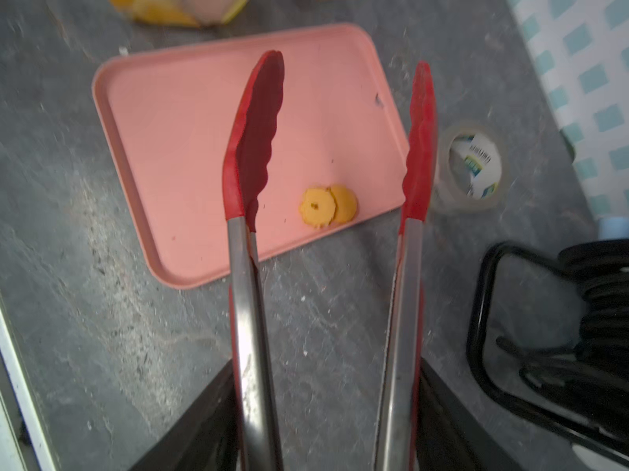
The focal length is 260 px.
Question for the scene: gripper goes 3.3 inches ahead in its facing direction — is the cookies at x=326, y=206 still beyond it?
Yes.

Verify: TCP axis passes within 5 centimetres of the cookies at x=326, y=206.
Yes.

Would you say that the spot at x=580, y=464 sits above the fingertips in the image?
No.

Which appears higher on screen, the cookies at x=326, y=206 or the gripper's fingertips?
The cookies at x=326, y=206.

